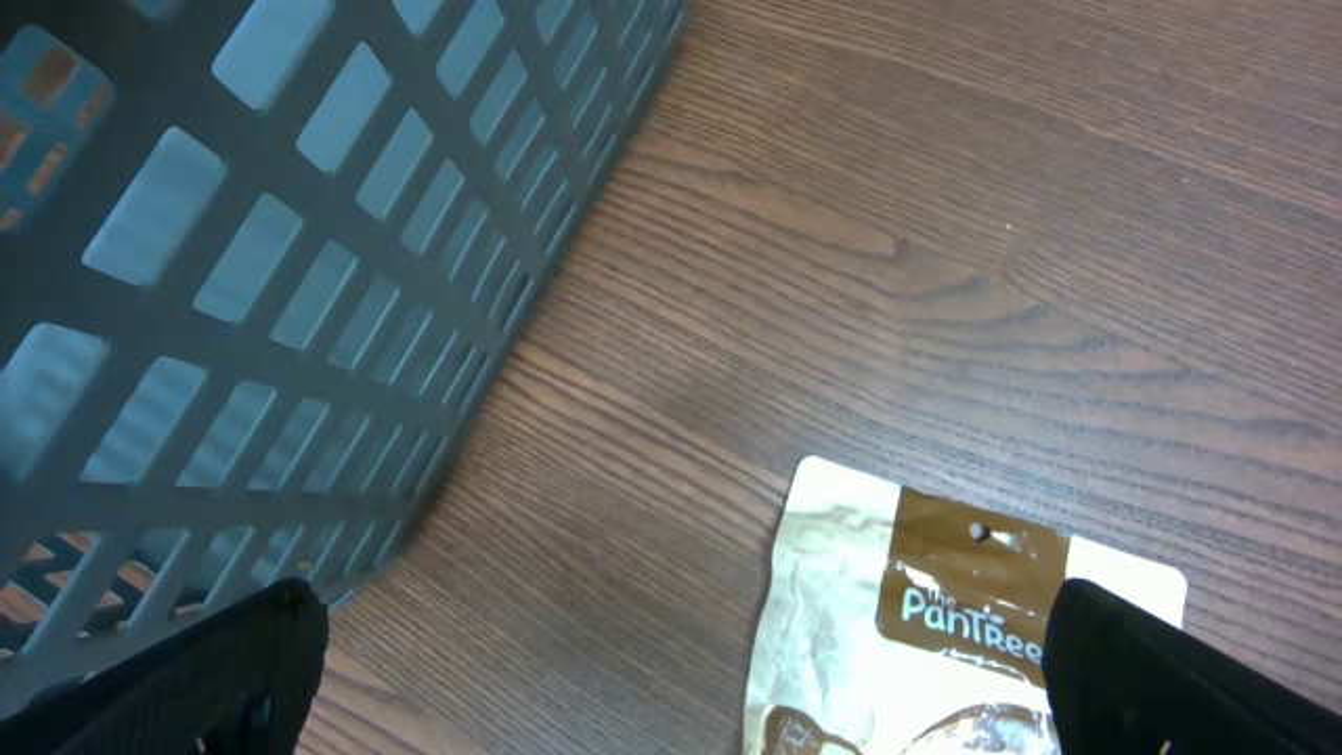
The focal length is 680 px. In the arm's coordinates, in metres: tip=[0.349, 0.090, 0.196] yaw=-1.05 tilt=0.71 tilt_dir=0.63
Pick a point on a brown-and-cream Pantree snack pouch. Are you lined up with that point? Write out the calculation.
Brown-and-cream Pantree snack pouch: at (919, 577)
Spot straight below the gripper: (717, 576)
Error right in the picture ≈ 0.080 m
Error up in the picture ≈ 0.000 m
Picture right, in the arm's axes = (cos(yaw), sin(yaw)) = (cos(-1.05), sin(-1.05)) = (0.498, -0.867)
Picture up, in the arm's axes = (-sin(yaw), cos(yaw)) = (0.867, 0.498)
Move = error right * picture right + error up * picture up = 0.080 * (0.498, -0.867) + 0.000 * (0.867, 0.498) = (0.040, -0.069) m
New position = tip + move = (0.349, 0.090) + (0.040, -0.069) = (0.389, 0.021) m
Length of the move = sqrt(0.040^2 + (-0.069)^2) = 0.080 m
Lined up (within 0.02 m)? 0.080 >= 0.02, so no
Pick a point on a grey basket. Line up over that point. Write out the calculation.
Grey basket: at (305, 170)
Spot straight below the gripper: (717, 576)
Error right in the picture ≈ -0.078 m
Error up in the picture ≈ 0.084 m
Picture right, in the arm's axes = (cos(yaw), sin(yaw)) = (cos(-1.05), sin(-1.05)) = (0.498, -0.867)
Picture up, in the arm's axes = (-sin(yaw), cos(yaw)) = (0.867, 0.498)
Move = error right * picture right + error up * picture up = -0.078 * (0.498, -0.867) + 0.084 * (0.867, 0.498) = (0.034, 0.109) m
New position = tip + move = (0.349, 0.090) + (0.034, 0.109) = (0.383, 0.199) m
Length of the move = sqrt(0.034^2 + 0.109^2) = 0.114 m
Lined up already (within 0.02 m)? 0.114 >= 0.02, so no
